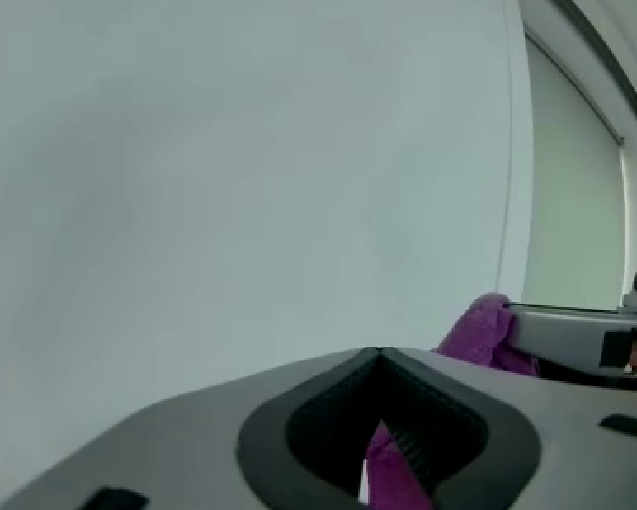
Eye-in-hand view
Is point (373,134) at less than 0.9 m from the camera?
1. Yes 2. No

1

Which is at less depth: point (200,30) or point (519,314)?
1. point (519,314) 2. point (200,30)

1

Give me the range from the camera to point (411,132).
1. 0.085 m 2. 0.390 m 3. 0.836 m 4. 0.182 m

2

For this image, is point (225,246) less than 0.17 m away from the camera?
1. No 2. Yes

1

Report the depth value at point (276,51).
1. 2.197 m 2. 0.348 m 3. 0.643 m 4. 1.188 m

2

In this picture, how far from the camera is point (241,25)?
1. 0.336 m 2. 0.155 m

1

